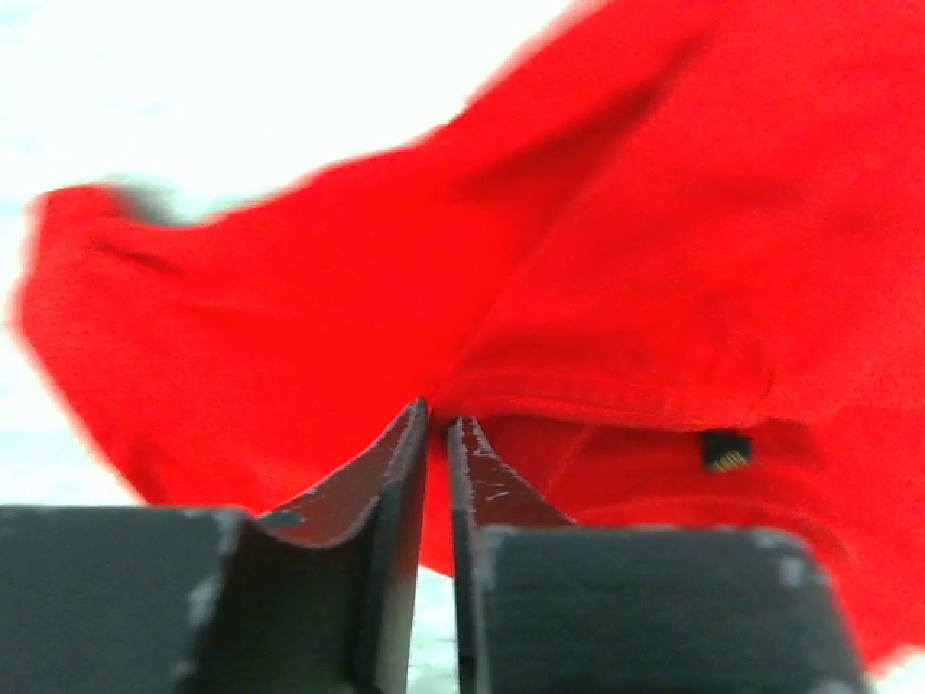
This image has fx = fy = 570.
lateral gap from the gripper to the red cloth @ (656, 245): 7 centimetres to the right
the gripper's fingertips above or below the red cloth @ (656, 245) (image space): below
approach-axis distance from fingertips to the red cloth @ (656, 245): 5 centimetres
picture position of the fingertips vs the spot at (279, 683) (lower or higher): higher
